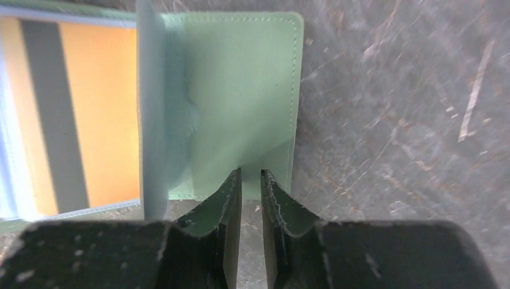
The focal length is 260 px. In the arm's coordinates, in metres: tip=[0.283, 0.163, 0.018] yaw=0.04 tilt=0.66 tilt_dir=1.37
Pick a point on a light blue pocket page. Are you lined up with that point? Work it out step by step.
Light blue pocket page: at (150, 108)
Going straight down, the gripper lands at: (247, 166)
Offset right in the image: about -0.050 m
Offset up in the image: about 0.039 m
Image right, in the arm's axes = (cos(yaw), sin(yaw)) = (cos(0.04), sin(0.04)) = (0.999, 0.040)
Image up, in the arm's axes = (-sin(yaw), cos(yaw)) = (-0.040, 0.999)
Move = offset right * image right + offset up * image up = -0.050 * (0.999, 0.040) + 0.039 * (-0.040, 0.999) = (-0.052, 0.037) m
Target = tip + move = (0.283, 0.163) + (-0.052, 0.037) = (0.231, 0.200) m
Distance to move = sqrt((-0.052)^2 + 0.037^2) = 0.064 m
Lined up (within 0.02 m)? 0.064 >= 0.02, so no
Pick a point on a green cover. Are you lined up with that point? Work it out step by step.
Green cover: at (240, 90)
Going straight down, the gripper lands at: (247, 166)
Offset right in the image: about -0.003 m
Offset up in the image: about 0.047 m
Image right, in the arm's axes = (cos(yaw), sin(yaw)) = (cos(0.04), sin(0.04)) = (0.999, 0.040)
Image up, in the arm's axes = (-sin(yaw), cos(yaw)) = (-0.040, 0.999)
Move = offset right * image right + offset up * image up = -0.003 * (0.999, 0.040) + 0.047 * (-0.040, 0.999) = (-0.005, 0.047) m
Target = tip + move = (0.283, 0.163) + (-0.005, 0.047) = (0.278, 0.210) m
Distance to move = sqrt((-0.005)^2 + 0.047^2) = 0.047 m
Lined up (within 0.02 m)? 0.047 >= 0.02, so no
